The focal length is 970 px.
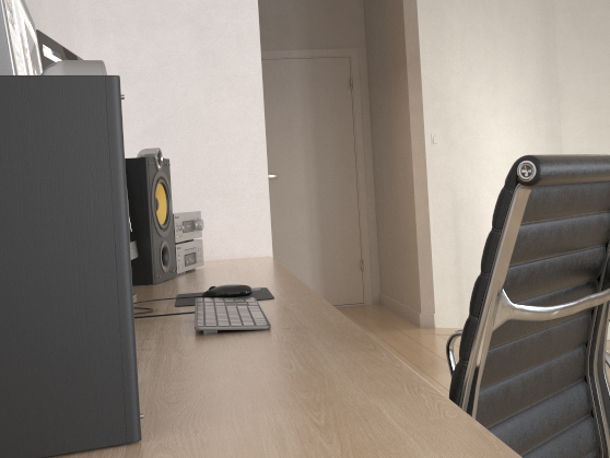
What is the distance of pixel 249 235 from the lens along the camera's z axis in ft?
11.0

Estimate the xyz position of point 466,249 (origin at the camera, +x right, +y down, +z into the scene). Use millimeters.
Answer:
(1149, 149, 6852)

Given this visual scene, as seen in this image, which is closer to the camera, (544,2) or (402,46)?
(402,46)

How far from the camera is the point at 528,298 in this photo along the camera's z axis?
1.35 meters

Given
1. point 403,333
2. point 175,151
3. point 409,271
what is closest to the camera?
point 175,151

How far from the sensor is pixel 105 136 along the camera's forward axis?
87 cm

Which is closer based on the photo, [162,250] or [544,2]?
[162,250]

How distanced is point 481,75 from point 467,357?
6.13m

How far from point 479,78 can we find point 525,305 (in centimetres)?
604

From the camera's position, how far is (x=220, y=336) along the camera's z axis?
1522 mm

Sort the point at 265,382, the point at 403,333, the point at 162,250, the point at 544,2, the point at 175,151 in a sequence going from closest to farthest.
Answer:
the point at 265,382 < the point at 162,250 < the point at 175,151 < the point at 403,333 < the point at 544,2

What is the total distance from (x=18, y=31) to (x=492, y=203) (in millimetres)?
6197

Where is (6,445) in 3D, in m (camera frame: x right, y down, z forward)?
(-0.25, 0.18, 0.84)

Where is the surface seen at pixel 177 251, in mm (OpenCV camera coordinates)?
(-352, 63, 2760)

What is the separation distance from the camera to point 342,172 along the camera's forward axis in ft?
26.3

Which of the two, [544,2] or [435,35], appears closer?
[435,35]

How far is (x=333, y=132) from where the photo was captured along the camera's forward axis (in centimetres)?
800

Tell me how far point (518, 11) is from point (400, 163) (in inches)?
70.3

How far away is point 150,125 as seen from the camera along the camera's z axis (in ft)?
10.9

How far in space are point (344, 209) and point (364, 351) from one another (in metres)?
6.75

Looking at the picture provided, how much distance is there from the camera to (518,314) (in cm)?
124

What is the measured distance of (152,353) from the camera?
55.0 inches

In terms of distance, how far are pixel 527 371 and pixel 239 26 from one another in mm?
2198
